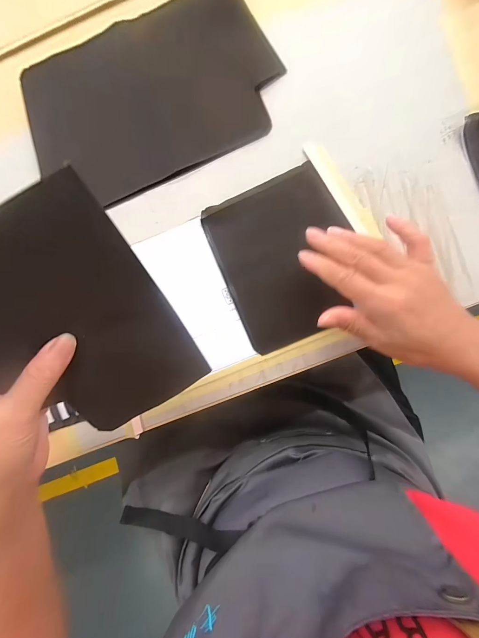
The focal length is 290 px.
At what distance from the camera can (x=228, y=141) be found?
0.333 metres

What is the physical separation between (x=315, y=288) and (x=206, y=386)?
6.31 inches

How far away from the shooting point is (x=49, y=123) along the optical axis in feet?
1.076

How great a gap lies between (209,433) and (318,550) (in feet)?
0.887

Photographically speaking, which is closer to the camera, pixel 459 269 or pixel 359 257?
pixel 359 257

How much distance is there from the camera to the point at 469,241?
0.317 meters

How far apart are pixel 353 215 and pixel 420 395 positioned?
36.16 inches

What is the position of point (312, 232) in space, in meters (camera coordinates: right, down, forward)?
(0.068, -0.080, 0.279)

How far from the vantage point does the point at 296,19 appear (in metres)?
0.342

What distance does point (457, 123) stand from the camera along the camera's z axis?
0.318m

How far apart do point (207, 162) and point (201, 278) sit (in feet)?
0.425

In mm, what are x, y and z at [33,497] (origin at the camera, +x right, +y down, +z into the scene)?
(-153, 132, 204)

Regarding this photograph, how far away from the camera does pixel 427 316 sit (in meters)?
0.240

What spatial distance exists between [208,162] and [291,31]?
0.168m

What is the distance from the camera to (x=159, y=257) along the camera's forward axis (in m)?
0.318

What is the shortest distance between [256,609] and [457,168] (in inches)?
17.07

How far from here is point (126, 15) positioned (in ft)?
1.086

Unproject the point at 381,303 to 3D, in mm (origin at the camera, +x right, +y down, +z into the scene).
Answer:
(117, -12, 243)

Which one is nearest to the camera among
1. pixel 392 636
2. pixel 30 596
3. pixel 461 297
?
pixel 392 636

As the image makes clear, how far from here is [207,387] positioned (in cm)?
32.0

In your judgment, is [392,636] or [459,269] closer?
[392,636]

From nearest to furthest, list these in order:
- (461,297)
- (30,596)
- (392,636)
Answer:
(392,636)
(30,596)
(461,297)
